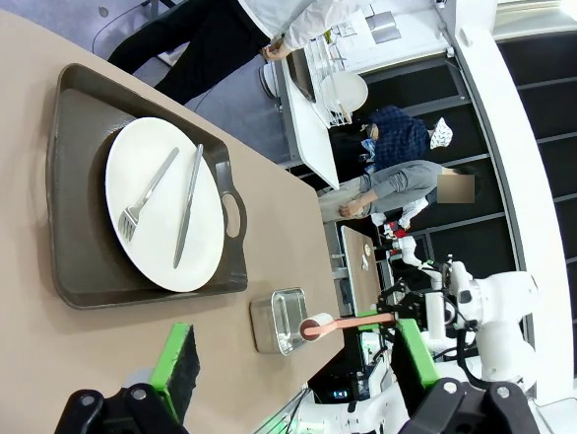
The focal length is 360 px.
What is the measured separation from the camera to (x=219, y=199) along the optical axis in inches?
24.17

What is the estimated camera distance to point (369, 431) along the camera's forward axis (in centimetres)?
98.8

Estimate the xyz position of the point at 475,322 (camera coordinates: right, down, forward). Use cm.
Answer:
(33.2, 18.4, 55.7)

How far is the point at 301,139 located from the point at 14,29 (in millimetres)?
1157

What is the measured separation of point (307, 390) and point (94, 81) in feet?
3.644

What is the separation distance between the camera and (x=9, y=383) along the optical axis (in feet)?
0.742

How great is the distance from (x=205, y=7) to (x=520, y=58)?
15.754ft

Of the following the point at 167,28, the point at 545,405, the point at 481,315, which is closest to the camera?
the point at 481,315

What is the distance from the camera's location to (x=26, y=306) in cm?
27.0

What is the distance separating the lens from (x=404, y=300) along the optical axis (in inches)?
24.37

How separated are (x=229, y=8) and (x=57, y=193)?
2.770 ft

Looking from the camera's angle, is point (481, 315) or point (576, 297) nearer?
point (481, 315)

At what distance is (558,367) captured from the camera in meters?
3.177

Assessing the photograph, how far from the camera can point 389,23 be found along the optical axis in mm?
4793

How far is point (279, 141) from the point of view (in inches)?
129.63

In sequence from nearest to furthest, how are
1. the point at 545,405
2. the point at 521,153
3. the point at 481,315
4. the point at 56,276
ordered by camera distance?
the point at 56,276
the point at 481,315
the point at 545,405
the point at 521,153

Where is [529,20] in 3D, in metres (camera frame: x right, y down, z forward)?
(3.439, -2.867, 3.752)

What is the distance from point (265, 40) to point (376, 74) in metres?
4.581

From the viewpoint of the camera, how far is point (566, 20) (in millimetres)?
3433

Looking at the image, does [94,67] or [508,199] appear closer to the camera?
[94,67]

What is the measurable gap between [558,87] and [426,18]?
87.71 inches

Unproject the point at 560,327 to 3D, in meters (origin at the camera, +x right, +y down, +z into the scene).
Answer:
(3.290, 1.303, 3.280)

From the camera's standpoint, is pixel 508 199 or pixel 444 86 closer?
pixel 508 199
